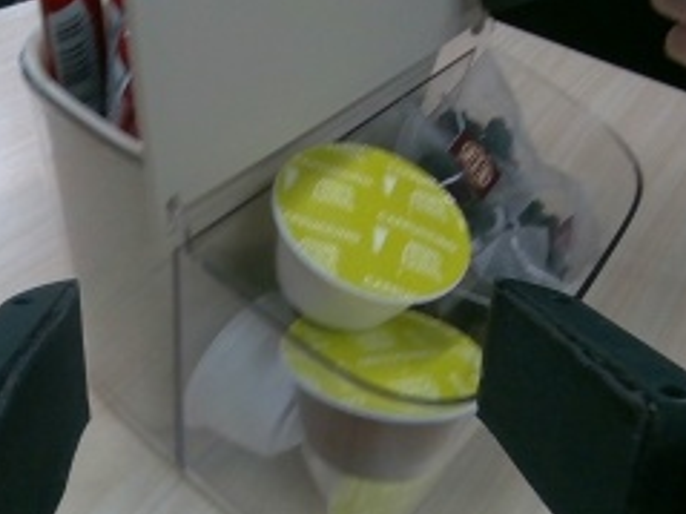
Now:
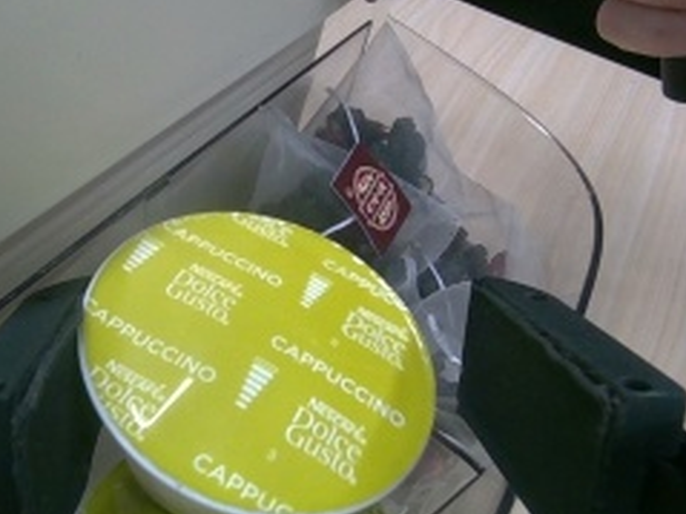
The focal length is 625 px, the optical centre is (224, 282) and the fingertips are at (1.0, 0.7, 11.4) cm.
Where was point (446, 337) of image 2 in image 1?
[525, 254]
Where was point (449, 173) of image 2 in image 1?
[529, 157]
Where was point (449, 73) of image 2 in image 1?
[546, 93]
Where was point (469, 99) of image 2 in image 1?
[562, 114]
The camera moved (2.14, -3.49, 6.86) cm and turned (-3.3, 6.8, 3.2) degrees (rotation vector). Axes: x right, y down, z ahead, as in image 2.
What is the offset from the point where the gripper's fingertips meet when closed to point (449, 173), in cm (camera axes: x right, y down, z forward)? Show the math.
Same point in image 1: (529, 157)
Lens distortion: small
With the camera's turn undone = (529, 157) rotated by (3.3, -6.8, -3.2) degrees = (437, 112)
Parallax in y = 112 - 173 = -61 px
Pixels from centre = 112 - 282 = -170 px
Depth = (focal length * move down - pixels from centre * move ahead) / parallax = (625 * (-3.49) - (-170) * 6.86) / (-61) = (-2181.25 - (-1166.2)) / (-61) = -1015.05 / (-61) = 16.6 cm
Right of the camera = (x - centre x) * depth / focal length = (449 - 224) * 16.6 / 625 = 6.0 cm
Down from the camera = (y - centre y) * depth / focal length = (173 - 282) * 16.6 / 625 = -2.9 cm
From the fingertips = (right, down, depth) - fingertips = (6.0, -2.9, 16.6) - (1.0, 0.7, 11.4) = (5.0, -3.6, 5.2) cm
Between the fingers? no
